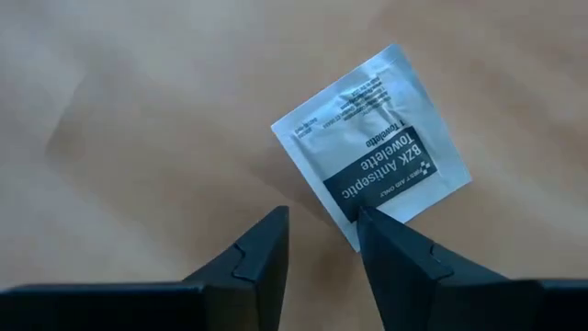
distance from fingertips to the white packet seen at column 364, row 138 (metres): 0.032
